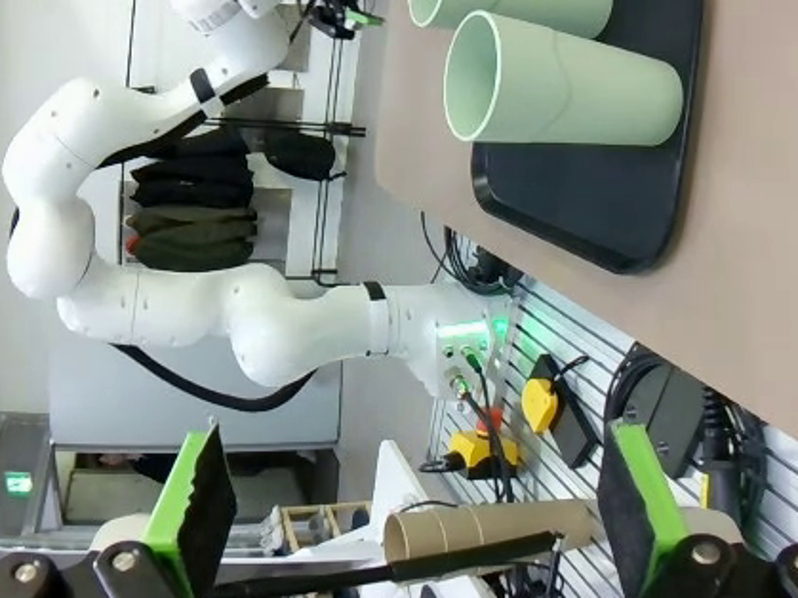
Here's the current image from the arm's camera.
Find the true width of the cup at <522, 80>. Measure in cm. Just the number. 7.2
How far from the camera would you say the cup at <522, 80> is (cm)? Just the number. 41.4
